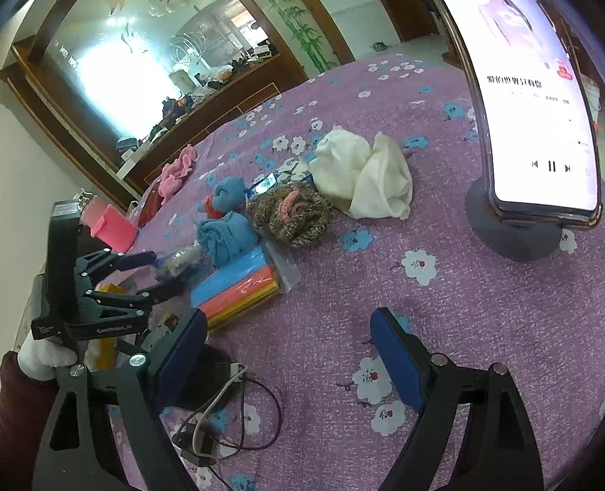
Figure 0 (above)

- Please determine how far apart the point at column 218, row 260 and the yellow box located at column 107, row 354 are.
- ~0.238 m
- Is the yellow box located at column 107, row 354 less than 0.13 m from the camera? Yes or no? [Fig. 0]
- No
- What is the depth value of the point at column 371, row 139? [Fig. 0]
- ~0.223 m
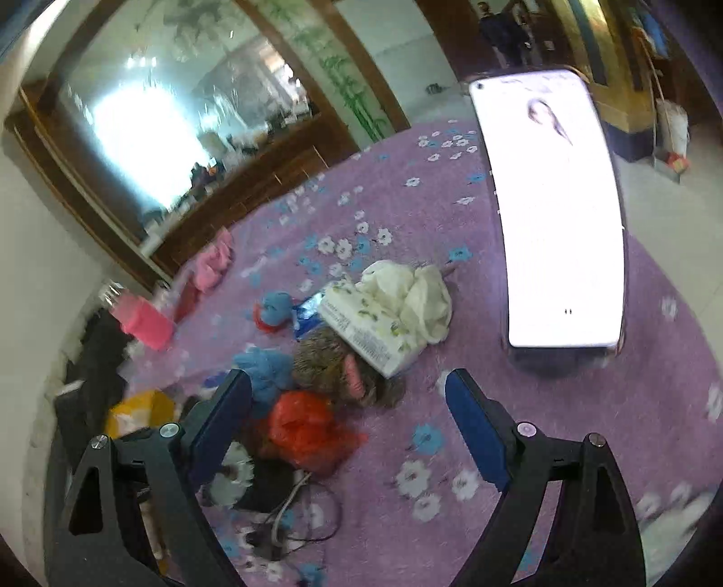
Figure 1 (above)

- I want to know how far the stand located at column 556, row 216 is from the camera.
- ~0.098 m
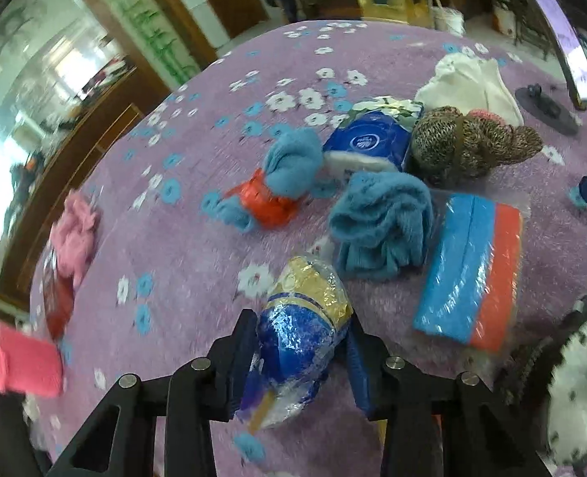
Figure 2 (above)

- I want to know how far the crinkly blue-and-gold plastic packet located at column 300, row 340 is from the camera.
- ~0.089 m
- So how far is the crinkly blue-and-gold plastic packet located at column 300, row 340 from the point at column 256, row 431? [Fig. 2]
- ~0.056 m
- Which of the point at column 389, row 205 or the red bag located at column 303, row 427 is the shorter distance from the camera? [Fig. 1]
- The red bag located at column 303, row 427
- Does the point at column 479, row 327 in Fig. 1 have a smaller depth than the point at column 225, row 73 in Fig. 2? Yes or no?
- Yes
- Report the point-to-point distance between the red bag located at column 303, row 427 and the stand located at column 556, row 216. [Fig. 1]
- ~0.190 m
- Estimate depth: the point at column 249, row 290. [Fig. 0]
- ~0.164 m
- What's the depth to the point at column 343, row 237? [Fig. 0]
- ~0.169 m
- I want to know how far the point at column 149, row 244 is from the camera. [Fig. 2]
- ~0.176 m
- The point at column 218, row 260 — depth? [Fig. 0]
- ~0.199 m
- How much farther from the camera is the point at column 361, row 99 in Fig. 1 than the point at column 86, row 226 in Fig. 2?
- 0.730 m
